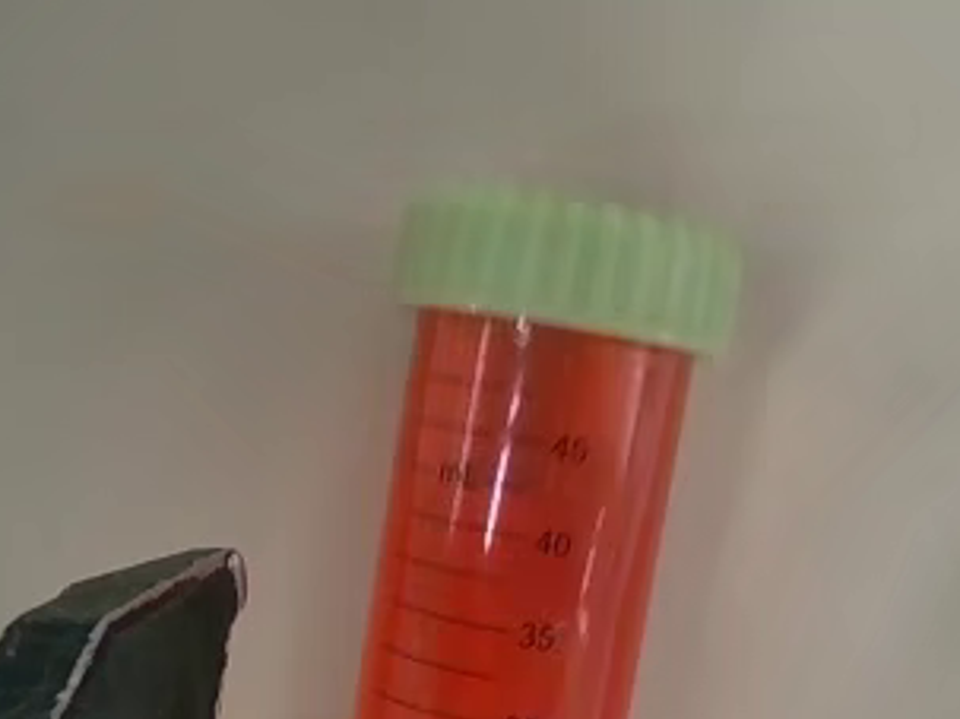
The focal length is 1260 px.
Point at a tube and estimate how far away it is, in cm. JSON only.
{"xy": [499, 711], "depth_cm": 12.9}
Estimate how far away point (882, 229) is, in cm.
14.4
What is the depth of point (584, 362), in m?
0.125
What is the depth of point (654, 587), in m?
0.147
